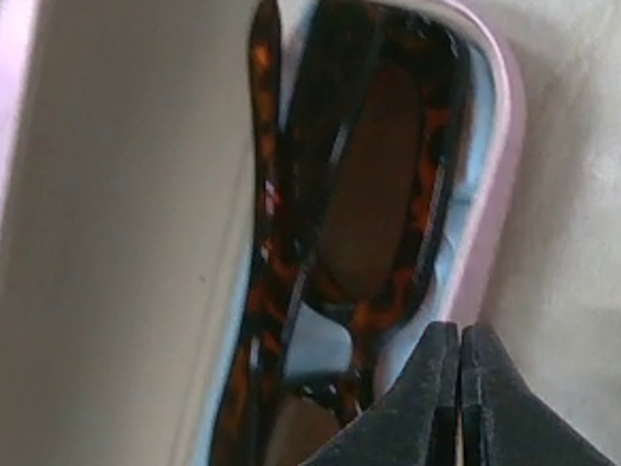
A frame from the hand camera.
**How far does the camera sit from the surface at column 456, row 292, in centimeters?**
16.2

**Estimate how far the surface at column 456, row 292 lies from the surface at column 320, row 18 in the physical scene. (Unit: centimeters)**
5.9

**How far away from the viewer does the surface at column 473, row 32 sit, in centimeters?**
16.1

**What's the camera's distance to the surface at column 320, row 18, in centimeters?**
16.1

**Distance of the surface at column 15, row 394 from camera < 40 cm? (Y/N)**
Y

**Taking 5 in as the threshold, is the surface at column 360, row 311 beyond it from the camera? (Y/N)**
Y

